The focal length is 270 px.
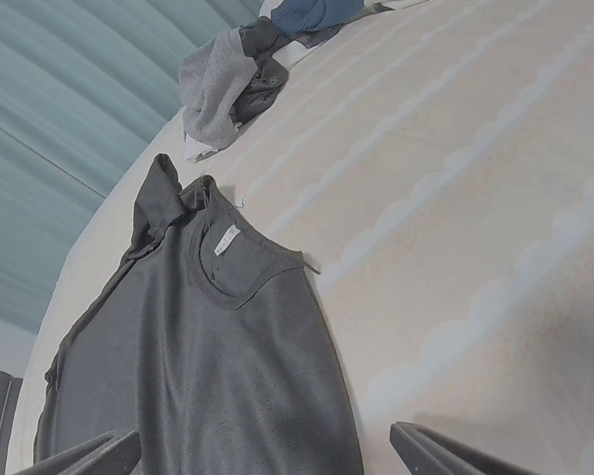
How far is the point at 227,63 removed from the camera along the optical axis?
0.37 metres

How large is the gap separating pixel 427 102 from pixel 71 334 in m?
0.62

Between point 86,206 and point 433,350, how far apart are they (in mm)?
1893

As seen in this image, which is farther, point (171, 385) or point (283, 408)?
point (171, 385)

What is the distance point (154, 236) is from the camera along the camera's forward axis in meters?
0.33

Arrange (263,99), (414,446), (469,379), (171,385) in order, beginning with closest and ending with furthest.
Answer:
(414,446) < (469,379) < (171,385) < (263,99)

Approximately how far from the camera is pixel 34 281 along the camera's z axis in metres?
1.49

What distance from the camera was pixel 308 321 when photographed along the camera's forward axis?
0.14 m

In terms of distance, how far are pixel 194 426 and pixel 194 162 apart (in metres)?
0.42

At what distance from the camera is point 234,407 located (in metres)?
0.14

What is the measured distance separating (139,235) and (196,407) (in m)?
0.27

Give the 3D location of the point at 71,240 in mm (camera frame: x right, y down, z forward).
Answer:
(-1481, -45, 1472)

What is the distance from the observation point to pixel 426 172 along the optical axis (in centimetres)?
16.7

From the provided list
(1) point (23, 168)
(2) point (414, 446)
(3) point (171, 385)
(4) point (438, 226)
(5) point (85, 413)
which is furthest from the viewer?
(1) point (23, 168)

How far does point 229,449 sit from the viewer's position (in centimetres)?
12.1

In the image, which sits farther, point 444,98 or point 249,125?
point 249,125

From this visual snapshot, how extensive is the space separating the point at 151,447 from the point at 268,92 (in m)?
0.46

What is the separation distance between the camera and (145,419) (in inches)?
6.75

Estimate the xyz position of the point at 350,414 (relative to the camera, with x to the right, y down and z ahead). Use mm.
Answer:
(26, 77, 105)

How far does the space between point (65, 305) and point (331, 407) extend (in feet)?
2.76

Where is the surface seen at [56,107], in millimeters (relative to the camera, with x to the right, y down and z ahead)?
(-1214, -761, 1081)

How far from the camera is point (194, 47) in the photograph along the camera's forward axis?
4.071 feet
